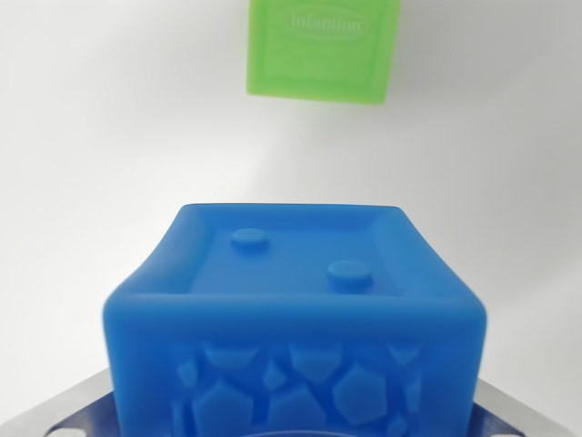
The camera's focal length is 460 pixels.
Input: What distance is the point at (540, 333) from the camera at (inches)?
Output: 10.3 inches
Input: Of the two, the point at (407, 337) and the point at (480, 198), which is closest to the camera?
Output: The point at (407, 337)
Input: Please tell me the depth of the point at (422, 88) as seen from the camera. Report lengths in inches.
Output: 8.8 inches
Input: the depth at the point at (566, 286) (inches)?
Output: 10.0 inches
